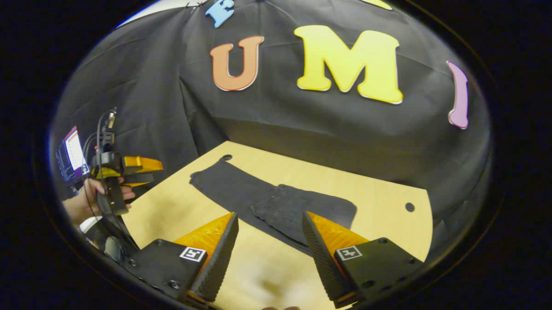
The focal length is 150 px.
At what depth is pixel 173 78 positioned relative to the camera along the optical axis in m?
0.540

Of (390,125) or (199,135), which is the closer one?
(390,125)

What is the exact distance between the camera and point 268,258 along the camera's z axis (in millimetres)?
283

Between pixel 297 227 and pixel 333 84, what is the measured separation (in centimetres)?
51.0

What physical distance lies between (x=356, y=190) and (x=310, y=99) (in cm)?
42.7

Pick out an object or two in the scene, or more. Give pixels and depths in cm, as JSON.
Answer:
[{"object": "jeans", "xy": [273, 204], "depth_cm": 38.4}]

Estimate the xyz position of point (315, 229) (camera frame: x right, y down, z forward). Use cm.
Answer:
(3.4, 7.2, 11.0)

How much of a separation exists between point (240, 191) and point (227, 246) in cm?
38.9

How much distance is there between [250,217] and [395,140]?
1.891ft

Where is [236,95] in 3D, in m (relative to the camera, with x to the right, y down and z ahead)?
(-0.170, -0.296, 0.579)

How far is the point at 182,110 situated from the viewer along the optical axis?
656mm

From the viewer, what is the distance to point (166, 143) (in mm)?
794

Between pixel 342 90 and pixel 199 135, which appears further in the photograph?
pixel 199 135

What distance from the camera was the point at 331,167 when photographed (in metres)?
0.625

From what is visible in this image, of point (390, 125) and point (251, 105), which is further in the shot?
point (251, 105)

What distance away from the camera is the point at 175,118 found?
680 mm

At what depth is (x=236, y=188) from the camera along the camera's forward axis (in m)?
0.481

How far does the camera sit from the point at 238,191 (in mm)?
466
